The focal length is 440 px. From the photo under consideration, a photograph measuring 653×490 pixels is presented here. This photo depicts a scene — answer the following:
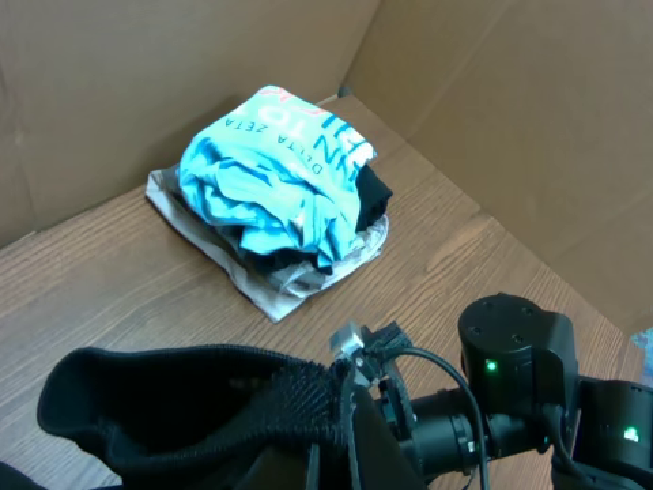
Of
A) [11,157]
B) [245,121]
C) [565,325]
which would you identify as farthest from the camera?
[245,121]

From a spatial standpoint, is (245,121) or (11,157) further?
(245,121)

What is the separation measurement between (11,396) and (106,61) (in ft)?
1.163

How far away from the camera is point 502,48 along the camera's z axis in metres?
0.751

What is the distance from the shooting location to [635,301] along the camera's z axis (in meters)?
0.820

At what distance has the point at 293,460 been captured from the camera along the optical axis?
0.061 metres

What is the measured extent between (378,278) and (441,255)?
155mm

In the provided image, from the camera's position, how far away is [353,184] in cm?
59.2

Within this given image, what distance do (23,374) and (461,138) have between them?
798 millimetres

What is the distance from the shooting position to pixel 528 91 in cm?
75.9

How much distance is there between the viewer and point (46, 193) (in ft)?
1.743

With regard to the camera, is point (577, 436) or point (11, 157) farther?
point (11, 157)

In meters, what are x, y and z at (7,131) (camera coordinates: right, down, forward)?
(-0.310, -0.111, 0.433)

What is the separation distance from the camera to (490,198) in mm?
898

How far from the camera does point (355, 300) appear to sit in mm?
667

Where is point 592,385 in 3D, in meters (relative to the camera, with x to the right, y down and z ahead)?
(0.193, 0.102, 0.313)

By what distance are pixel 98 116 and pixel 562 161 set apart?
73.3cm

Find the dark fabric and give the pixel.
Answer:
[200, 395]
